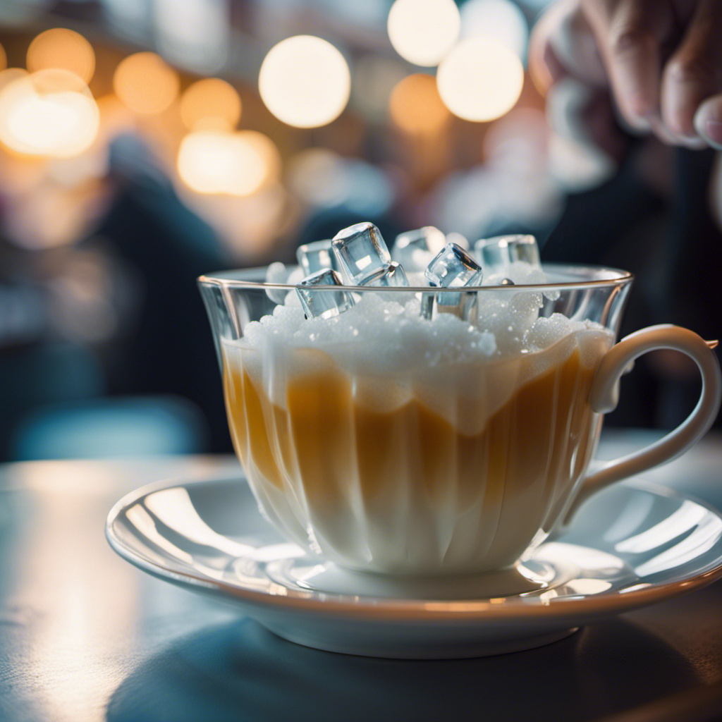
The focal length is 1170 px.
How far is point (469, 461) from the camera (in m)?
0.242
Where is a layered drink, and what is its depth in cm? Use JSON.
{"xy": [415, 426], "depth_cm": 23.9}
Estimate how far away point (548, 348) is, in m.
0.242
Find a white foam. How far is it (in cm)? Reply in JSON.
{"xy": [418, 352], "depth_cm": 23.5}
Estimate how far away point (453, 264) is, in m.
0.253
